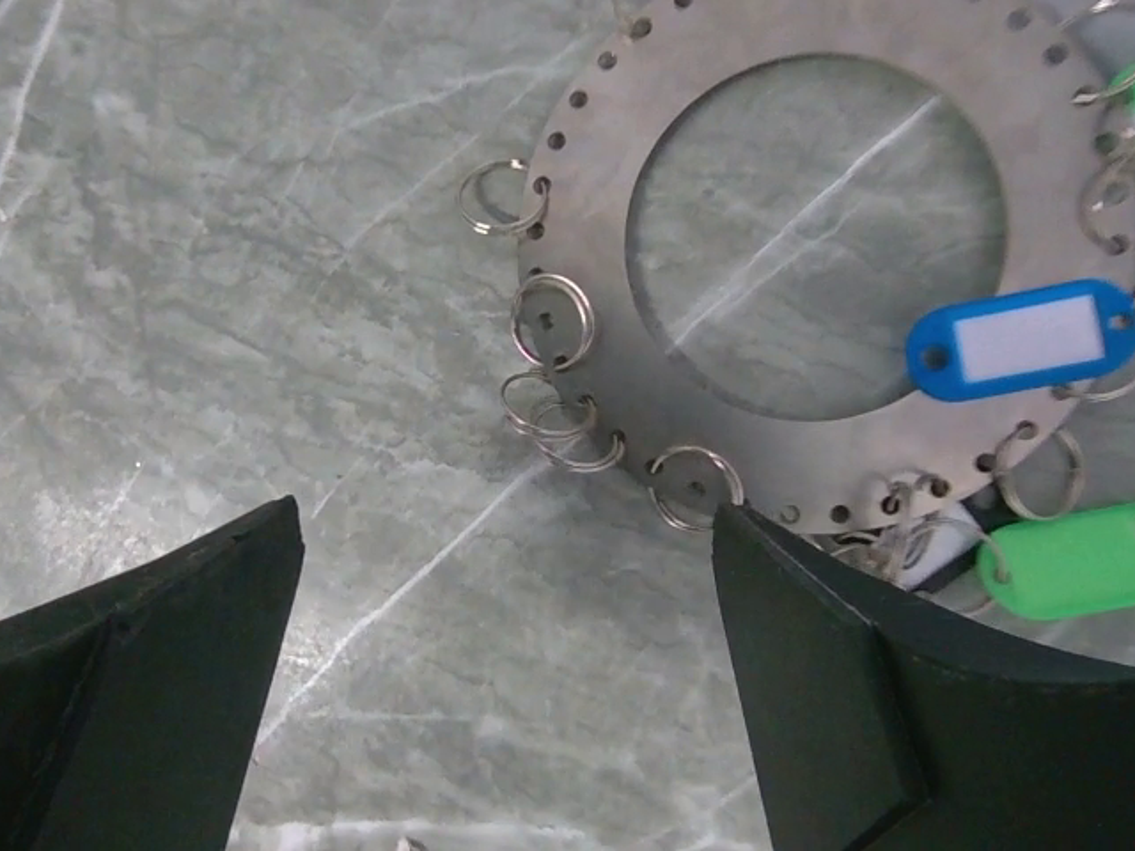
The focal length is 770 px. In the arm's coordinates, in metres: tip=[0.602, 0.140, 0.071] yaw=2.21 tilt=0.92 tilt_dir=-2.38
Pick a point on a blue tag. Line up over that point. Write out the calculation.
Blue tag: pixel (1052, 335)
Where the gripper would land: (545, 502)
Error right in the image ≈ 0.115 m
Error up in the image ≈ 0.039 m
Image right, in the arm's axes = (cos(yaw), sin(yaw)) = (cos(2.21), sin(2.21)) = (-0.597, 0.803)
Image up, in the arm's axes = (-sin(yaw), cos(yaw)) = (-0.803, -0.597)
Move = error right × image right + error up × image up = 0.115 × (-0.597, 0.803) + 0.039 × (-0.803, -0.597) = (-0.100, 0.069) m
New position = tip + move = (0.602, 0.140) + (-0.100, 0.069) = (0.502, 0.209) m
Length of the move = √((-0.100)² + 0.069²) = 0.121 m
Lined up before moving (within 0.02 m)? 0.121 ≥ 0.02, so no
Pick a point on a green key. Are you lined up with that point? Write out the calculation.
Green key: pixel (1121, 557)
Where the gripper would land: (545, 502)
Error right in the image ≈ 0.131 m
Error up in the image ≈ -0.010 m
Image right, in the arm's axes = (cos(yaw), sin(yaw)) = (cos(2.21), sin(2.21)) = (-0.597, 0.803)
Image up, in the arm's axes = (-sin(yaw), cos(yaw)) = (-0.803, -0.597)
Move = error right × image right + error up × image up = 0.131 × (-0.597, 0.803) + (-0.010) × (-0.803, -0.597) = (-0.070, 0.111) m
New position = tip + move = (0.602, 0.140) + (-0.070, 0.111) = (0.532, 0.251) m
Length of the move = √((-0.070)² + 0.111²) = 0.131 m
Lined up (within 0.02 m)? 0.131 ≥ 0.02, so no
